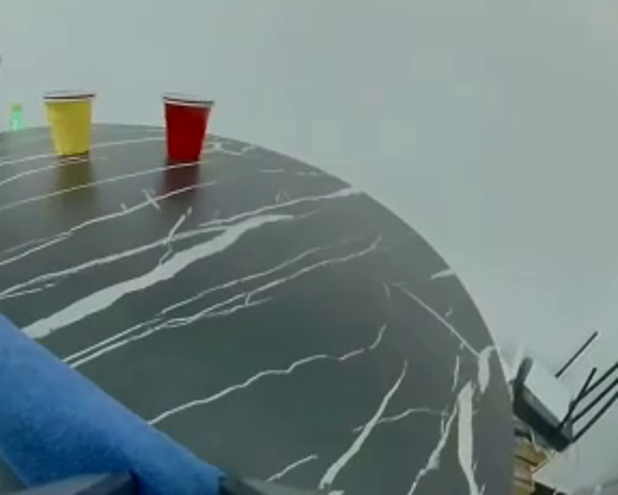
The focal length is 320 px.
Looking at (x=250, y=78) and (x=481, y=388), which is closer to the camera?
(x=481, y=388)

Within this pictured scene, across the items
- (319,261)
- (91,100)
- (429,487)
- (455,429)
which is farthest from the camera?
(91,100)

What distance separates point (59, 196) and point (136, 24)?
33.50 inches

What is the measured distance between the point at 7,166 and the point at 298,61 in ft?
2.281

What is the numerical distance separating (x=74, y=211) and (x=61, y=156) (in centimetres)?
19.7

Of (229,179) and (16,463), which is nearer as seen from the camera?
(16,463)

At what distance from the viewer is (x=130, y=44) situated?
0.832m

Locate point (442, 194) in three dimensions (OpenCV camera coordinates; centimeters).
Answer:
(32.9, -13.3, 85.2)

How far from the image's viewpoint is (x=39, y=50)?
2.853 feet

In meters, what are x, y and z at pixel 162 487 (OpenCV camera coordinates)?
(-0.047, 0.086, 0.087)

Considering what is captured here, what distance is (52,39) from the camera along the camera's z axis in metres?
0.849

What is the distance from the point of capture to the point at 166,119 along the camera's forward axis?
1.360ft

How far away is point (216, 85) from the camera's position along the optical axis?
84.9cm

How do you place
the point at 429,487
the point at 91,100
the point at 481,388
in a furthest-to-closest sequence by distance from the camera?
the point at 91,100
the point at 481,388
the point at 429,487

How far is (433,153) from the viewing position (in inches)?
32.32

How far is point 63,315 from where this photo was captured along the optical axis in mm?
142

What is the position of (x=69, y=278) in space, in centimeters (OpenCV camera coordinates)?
(-14.9, 1.5, 16.8)

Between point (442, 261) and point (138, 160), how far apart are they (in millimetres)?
390

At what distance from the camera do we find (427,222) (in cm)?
88.5

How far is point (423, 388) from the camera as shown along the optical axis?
0.634 feet

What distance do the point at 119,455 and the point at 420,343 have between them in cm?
20.6

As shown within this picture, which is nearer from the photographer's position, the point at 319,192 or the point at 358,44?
the point at 319,192

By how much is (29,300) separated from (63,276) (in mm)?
31
